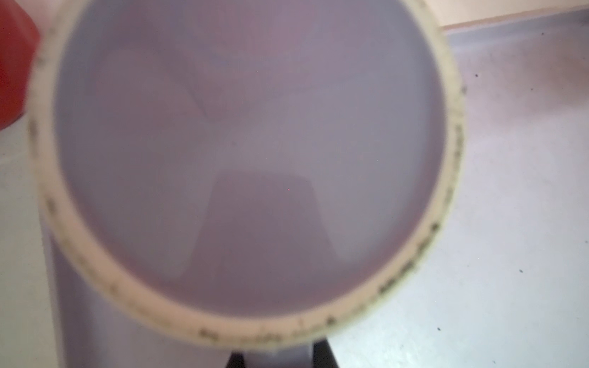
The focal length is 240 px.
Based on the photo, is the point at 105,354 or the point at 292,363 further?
the point at 105,354

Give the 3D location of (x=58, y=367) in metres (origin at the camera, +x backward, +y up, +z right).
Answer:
(-0.100, -0.076, -0.105)

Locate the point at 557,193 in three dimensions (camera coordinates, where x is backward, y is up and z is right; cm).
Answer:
(-16.2, -0.6, 16.6)

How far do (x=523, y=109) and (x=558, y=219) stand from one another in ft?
0.226

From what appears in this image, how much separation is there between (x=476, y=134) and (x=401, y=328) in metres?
0.120

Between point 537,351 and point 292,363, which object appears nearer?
point 292,363

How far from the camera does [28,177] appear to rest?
0.109 m

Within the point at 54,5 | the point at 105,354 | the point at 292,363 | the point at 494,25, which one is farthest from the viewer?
the point at 494,25

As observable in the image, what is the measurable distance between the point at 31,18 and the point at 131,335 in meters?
0.168

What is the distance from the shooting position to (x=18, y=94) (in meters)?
0.105

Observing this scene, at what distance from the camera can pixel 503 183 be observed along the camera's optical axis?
6.13 inches

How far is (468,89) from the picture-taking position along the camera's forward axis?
16.2cm

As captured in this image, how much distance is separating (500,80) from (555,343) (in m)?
0.151

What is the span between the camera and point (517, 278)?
0.481 feet

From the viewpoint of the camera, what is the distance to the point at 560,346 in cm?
14.5

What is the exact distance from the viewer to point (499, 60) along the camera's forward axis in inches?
6.73

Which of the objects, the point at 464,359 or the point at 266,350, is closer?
the point at 266,350

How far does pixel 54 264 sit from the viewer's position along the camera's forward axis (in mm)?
104

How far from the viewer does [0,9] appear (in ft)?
0.312

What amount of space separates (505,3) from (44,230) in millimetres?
321

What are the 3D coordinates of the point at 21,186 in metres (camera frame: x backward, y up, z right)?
(-0.108, -0.001, -0.133)

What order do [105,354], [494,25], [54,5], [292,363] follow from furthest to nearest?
[494,25] > [54,5] > [105,354] > [292,363]

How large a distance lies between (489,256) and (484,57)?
0.404 ft
